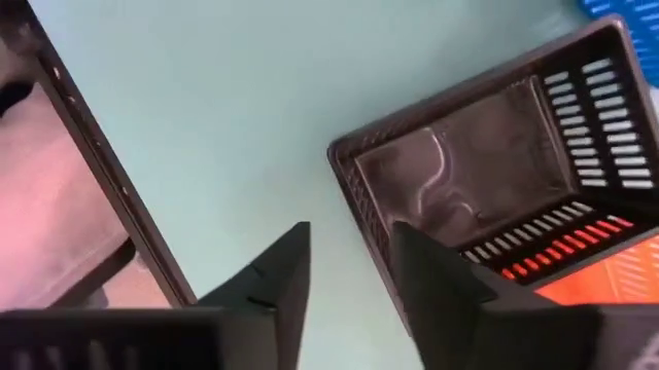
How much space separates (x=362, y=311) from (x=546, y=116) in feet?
0.56

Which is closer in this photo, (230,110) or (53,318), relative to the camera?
(53,318)

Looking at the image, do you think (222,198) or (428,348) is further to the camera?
(222,198)

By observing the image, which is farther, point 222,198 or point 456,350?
point 222,198

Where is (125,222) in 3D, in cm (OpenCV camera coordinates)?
(-12.9, 2.4, 21.2)

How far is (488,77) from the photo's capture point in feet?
0.53

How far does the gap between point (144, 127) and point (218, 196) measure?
61mm

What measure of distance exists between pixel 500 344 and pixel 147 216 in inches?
8.44

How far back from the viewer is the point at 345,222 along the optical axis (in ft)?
0.71

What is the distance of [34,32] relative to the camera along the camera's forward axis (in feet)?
0.61

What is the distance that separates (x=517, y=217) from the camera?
21.3cm

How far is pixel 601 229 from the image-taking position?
0.581 feet

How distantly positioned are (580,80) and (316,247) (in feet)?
0.59

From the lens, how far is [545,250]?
184mm

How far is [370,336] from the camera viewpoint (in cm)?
22.8

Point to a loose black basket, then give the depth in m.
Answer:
[494,176], 0.212 m

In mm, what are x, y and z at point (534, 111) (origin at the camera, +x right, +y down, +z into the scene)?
(128, -45, 207)

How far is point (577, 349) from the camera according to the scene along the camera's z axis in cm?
3.7
